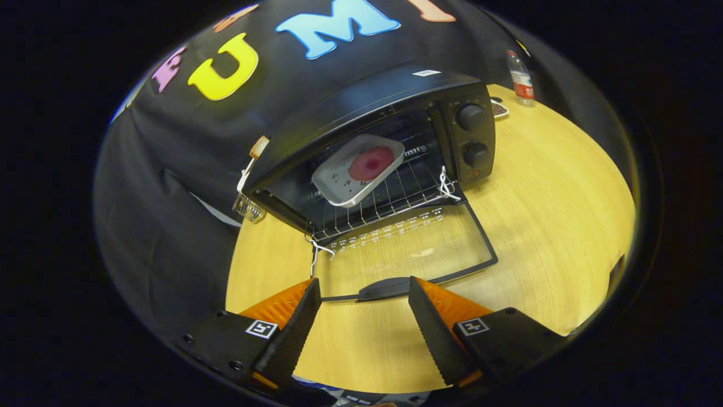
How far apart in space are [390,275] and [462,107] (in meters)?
0.264

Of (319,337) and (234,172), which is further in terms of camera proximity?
(234,172)

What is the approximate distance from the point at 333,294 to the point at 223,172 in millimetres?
720

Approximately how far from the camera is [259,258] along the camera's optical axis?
41.2cm

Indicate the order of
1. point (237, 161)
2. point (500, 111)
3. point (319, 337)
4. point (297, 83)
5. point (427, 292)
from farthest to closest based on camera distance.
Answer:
point (237, 161), point (297, 83), point (500, 111), point (319, 337), point (427, 292)

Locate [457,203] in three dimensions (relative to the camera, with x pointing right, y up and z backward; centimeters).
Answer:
(12.9, 0.0, -22.4)

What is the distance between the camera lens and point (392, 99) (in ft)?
0.506

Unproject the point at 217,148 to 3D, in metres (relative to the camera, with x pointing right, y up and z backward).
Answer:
(-0.585, 0.258, -0.529)

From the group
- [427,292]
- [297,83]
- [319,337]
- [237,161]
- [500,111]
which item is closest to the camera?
[427,292]

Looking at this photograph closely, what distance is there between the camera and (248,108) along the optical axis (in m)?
0.462

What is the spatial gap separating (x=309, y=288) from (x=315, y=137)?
6.35 inches

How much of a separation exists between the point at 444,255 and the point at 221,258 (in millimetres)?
737

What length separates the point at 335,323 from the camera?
0.231 m

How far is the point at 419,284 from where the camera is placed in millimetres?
126

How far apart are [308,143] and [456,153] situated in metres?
0.172

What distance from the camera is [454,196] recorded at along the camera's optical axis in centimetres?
22.1

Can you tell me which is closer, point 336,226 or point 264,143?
point 336,226

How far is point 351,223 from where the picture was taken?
28.5cm

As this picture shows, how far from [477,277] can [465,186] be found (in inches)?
6.70

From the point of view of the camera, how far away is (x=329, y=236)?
0.958 feet

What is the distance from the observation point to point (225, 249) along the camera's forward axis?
1.817 ft

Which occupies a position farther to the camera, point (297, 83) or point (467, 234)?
point (297, 83)

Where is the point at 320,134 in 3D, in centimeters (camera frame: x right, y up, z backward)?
(-4.3, 8.2, -17.3)
